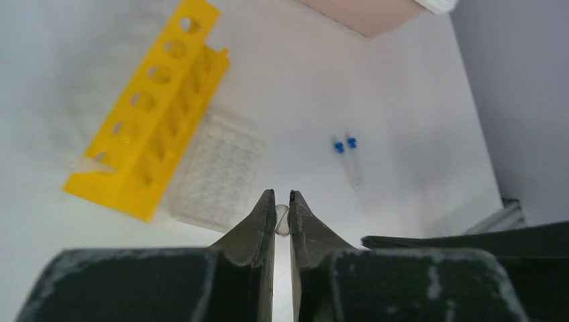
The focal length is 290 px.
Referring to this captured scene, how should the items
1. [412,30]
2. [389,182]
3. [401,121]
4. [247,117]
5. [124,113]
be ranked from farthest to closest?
[412,30], [401,121], [389,182], [247,117], [124,113]

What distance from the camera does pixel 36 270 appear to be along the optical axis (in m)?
0.285

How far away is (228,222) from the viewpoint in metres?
0.375

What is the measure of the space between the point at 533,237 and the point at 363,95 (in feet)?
1.256

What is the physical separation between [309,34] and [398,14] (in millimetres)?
139

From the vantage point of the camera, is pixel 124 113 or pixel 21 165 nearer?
pixel 124 113

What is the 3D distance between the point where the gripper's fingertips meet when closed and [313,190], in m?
0.295

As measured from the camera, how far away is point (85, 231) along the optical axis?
1.008 feet

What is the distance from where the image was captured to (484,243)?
0.594ft

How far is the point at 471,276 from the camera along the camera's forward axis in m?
0.032

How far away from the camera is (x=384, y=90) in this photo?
0.536 m

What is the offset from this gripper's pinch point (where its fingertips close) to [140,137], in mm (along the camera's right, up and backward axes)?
(-131, 40, -112)

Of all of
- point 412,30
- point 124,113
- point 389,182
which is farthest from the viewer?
point 412,30

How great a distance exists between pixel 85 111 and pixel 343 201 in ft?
1.205

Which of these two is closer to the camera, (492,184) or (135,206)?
(135,206)

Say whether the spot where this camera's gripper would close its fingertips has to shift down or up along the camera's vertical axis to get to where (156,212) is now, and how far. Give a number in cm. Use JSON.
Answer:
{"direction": "down", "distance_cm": 4.2}

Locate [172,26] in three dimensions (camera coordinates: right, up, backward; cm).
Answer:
(-11.3, 13.5, -28.5)

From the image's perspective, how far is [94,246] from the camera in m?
0.309

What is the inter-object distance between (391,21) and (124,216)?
0.480 meters

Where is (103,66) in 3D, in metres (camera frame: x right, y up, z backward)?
(-0.213, 0.111, -0.333)

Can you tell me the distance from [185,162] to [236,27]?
211mm

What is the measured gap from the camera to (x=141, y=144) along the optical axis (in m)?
0.261

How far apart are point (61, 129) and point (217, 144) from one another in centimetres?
16.9

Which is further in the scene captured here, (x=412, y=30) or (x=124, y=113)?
(x=412, y=30)

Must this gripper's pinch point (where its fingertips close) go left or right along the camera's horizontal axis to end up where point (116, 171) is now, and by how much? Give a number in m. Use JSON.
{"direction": "left", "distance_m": 0.146}

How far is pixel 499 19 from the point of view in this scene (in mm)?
627

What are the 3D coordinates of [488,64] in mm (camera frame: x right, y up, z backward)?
(474, 228, -667)
